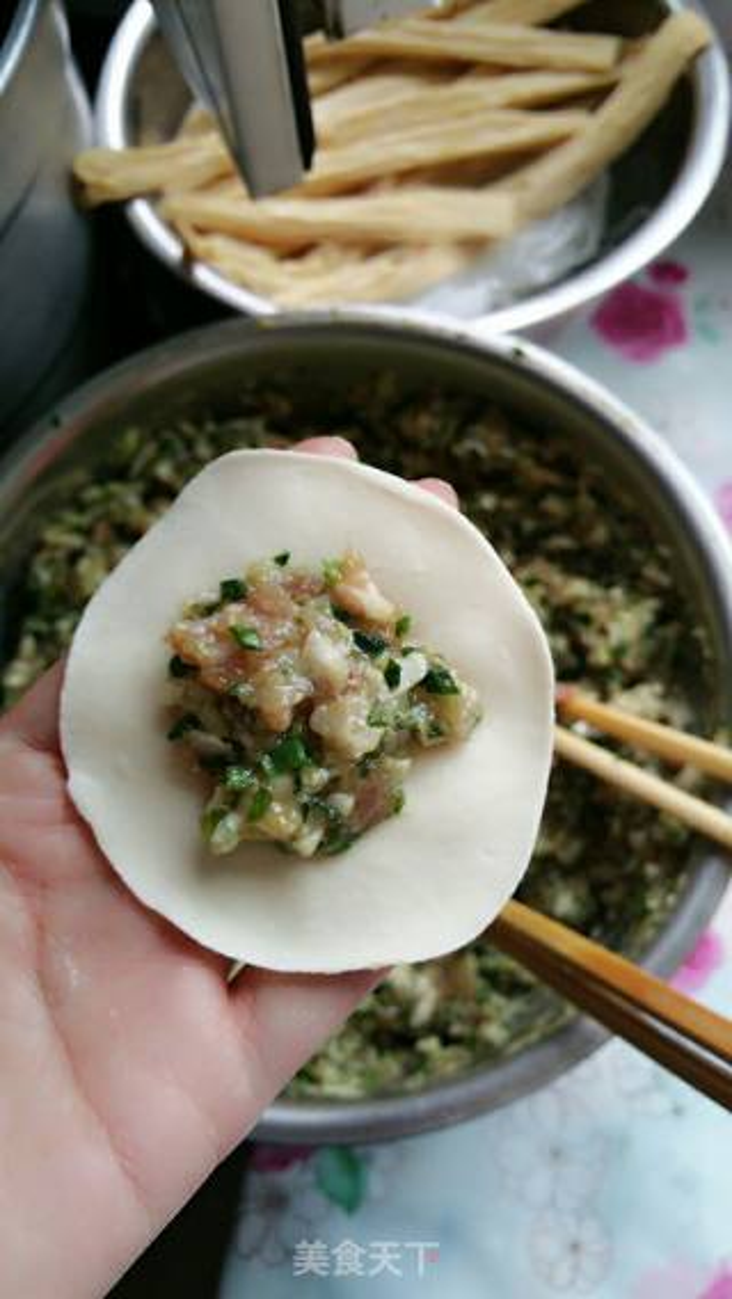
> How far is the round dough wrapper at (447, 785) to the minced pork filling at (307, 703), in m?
I'd say 0.032 m.
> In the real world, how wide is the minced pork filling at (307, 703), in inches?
1.9 in, roughly.
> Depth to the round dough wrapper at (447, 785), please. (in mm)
324 mm.
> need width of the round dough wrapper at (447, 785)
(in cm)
It measures about 8.5 cm.
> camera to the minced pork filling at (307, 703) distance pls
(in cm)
The depth is 30.7 cm.
